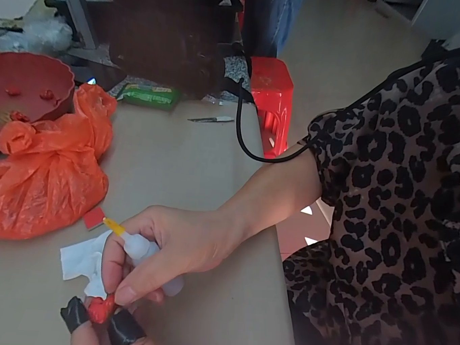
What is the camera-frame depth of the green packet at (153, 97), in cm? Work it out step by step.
Edge pixels: (120, 90), (178, 101)
Real span parallel to the image plane ≈ 11.0 cm
Apparent span = sqrt((178 - 120)^2 + (101 - 90)^2) = 59 px
Focal length ≈ 250 px
Distance = focal length * real span / apparent span = 250 * 11.0 / 59 = 46.6 cm
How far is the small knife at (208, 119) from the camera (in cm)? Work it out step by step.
Edge pixels: (187, 119), (234, 119)
Real span parallel to the image plane ≈ 8.5 cm
Apparent span = 234 - 187 = 47 px
Distance = focal length * real span / apparent span = 250 * 8.5 / 47 = 45.2 cm
